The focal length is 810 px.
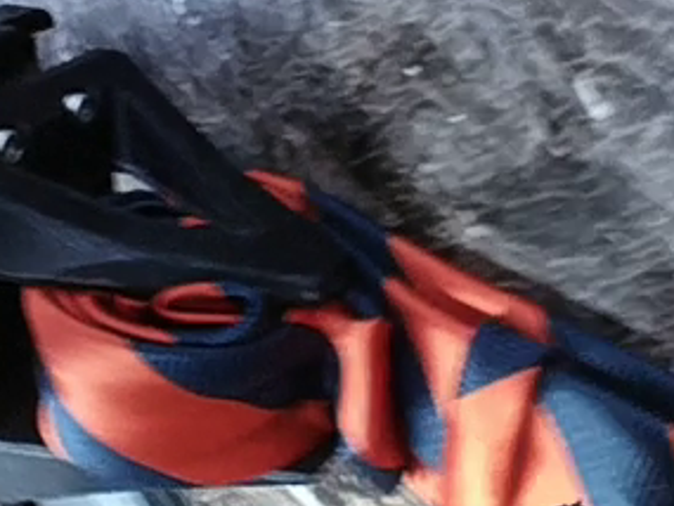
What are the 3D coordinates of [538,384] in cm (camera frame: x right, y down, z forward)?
(2.8, 1.9, 11.2)

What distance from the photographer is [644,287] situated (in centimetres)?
10.4

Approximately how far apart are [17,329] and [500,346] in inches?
4.33

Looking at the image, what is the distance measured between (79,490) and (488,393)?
0.090 meters

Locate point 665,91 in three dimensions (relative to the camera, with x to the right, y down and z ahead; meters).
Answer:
(0.040, -0.019, 0.092)

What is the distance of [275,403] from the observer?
134 millimetres

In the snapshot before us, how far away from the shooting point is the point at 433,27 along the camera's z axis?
0.396 ft

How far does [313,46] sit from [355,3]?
0.64 inches

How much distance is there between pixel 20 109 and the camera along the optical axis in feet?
0.487

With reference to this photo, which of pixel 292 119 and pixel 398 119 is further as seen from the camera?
pixel 292 119

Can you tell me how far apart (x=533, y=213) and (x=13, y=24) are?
0.122 m

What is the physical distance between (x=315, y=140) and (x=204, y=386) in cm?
5.5

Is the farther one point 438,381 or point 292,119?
point 292,119

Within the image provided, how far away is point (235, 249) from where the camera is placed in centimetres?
13.1

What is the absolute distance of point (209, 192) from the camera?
0.476 ft

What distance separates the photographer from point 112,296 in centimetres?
13.2

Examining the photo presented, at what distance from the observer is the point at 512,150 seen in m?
0.116

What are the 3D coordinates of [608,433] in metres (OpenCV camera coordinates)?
(0.036, 0.025, 0.104)

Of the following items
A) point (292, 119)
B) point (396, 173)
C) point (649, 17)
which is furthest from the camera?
point (292, 119)

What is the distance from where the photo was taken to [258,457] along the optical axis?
140mm

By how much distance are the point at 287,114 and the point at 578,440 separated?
87mm

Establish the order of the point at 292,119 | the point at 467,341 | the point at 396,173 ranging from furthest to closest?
1. the point at 292,119
2. the point at 396,173
3. the point at 467,341

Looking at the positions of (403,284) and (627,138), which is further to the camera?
(403,284)
